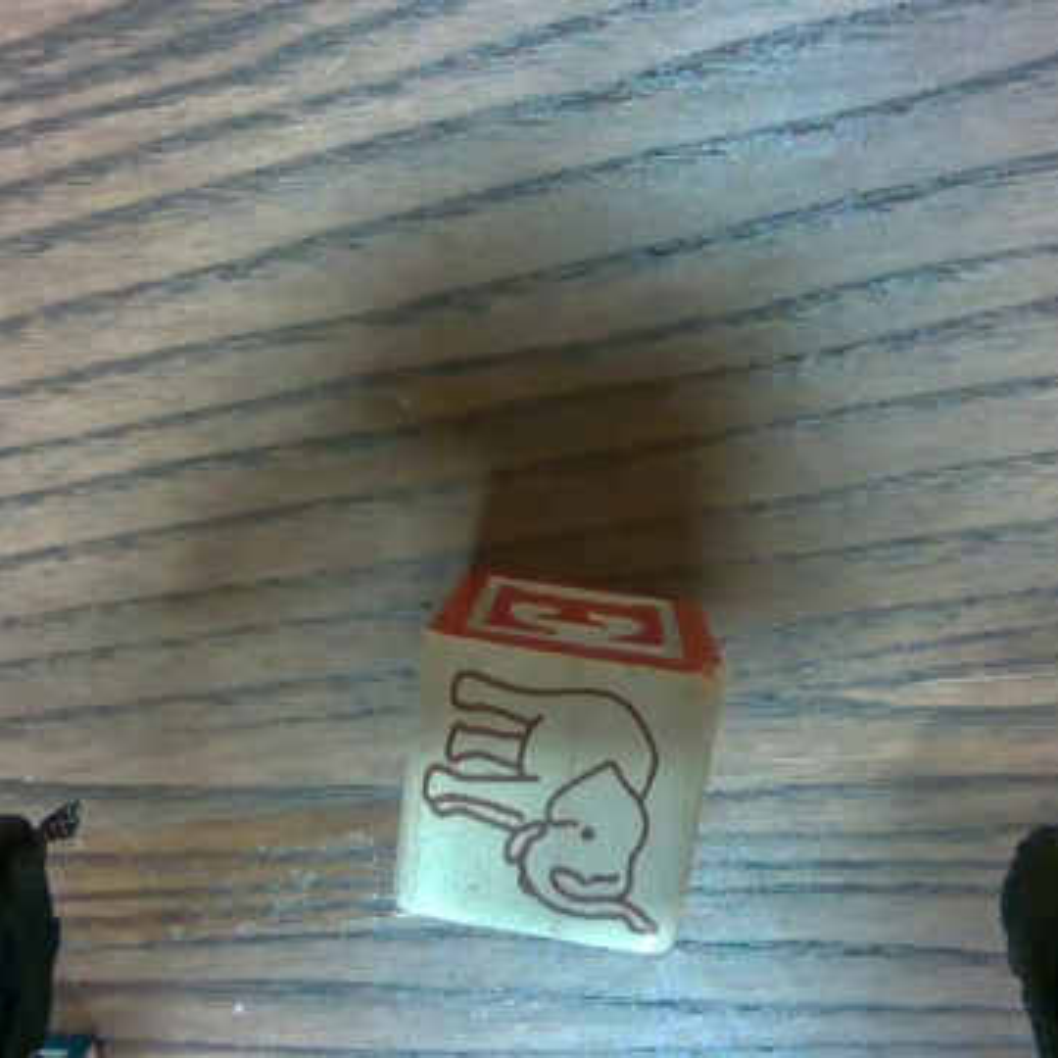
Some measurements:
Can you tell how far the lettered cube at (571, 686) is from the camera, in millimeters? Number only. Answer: 93
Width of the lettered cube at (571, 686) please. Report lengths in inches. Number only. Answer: 1.1
